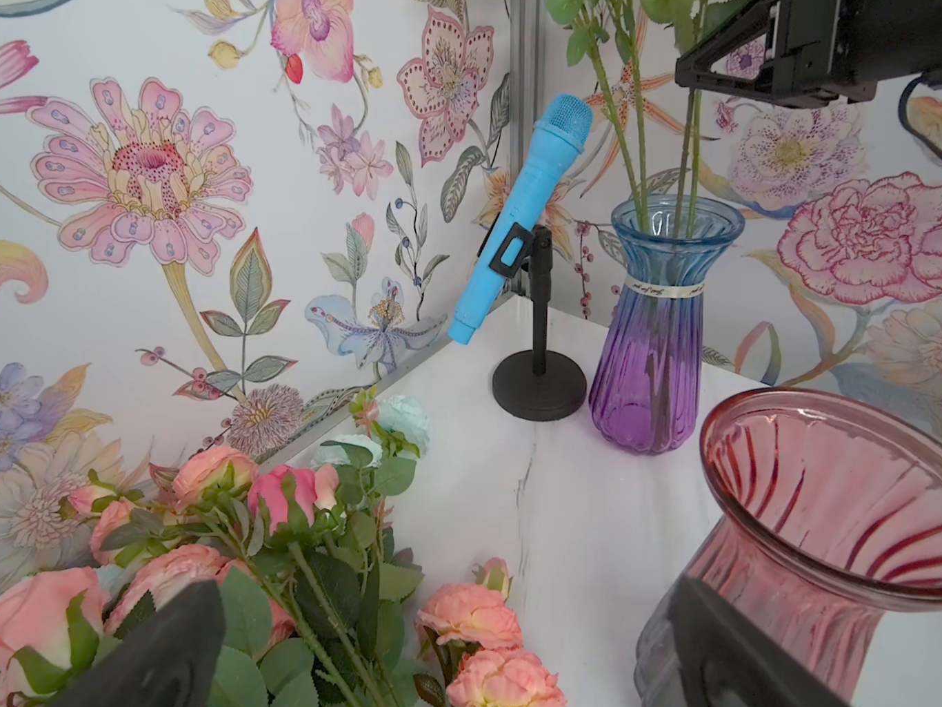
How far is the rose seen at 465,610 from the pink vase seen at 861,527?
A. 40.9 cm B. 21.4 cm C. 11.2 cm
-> B. 21.4 cm
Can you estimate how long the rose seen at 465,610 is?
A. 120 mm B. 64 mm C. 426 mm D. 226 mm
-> B. 64 mm
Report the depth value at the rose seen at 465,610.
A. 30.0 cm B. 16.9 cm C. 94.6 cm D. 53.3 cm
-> A. 30.0 cm
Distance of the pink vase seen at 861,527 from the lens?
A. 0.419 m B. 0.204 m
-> B. 0.204 m
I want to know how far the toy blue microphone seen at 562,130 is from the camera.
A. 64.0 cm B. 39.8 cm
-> B. 39.8 cm
